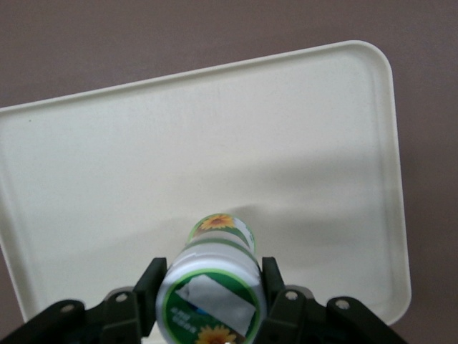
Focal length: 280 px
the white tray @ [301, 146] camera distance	10.2 inches
